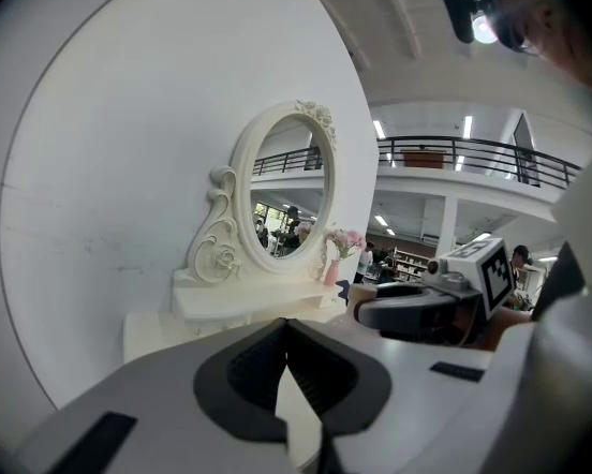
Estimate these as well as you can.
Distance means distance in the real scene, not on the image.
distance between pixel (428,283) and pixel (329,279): 0.640 m
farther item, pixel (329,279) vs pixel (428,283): pixel (329,279)
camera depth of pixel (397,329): 0.128 m
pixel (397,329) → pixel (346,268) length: 1.172 m
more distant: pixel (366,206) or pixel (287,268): pixel (366,206)
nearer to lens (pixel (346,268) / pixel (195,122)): pixel (195,122)
